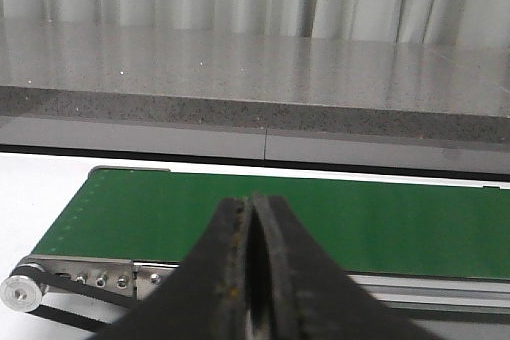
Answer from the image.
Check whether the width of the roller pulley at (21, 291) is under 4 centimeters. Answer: Yes.
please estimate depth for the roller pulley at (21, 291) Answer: 32.1 centimeters.
